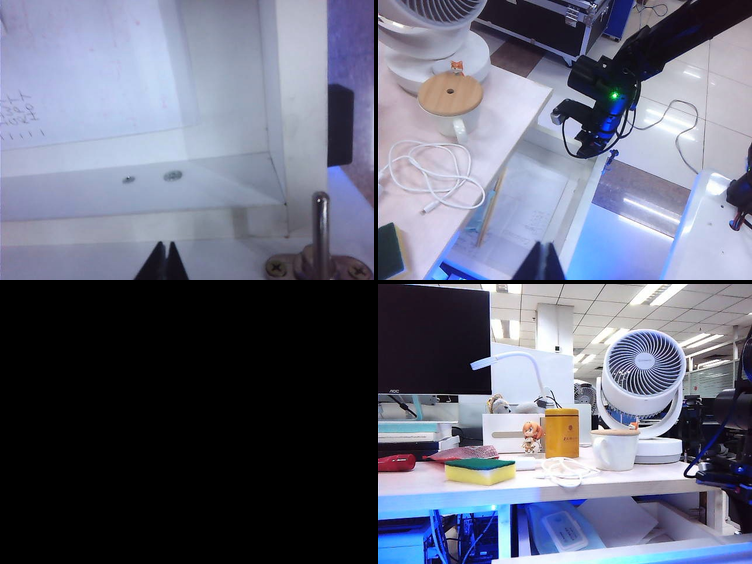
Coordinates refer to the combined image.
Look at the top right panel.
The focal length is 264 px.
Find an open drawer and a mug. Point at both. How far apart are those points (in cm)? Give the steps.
Open drawer: pixel (535, 203), depth ≈ 62.6 cm
Mug: pixel (451, 102), depth ≈ 44.9 cm
Gap in the image plane ≈ 24.4 cm
Depth gap = 62.6 − 44.9 = 17.7 cm
Total distance = √(gap in the image plane² + depth gap²) = √(24.4² + 17.7²) = 30.1 cm
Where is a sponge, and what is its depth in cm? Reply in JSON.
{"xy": [388, 251], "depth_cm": 34.4}
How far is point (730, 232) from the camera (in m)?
0.47
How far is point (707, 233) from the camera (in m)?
0.46
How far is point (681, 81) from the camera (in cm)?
202.4
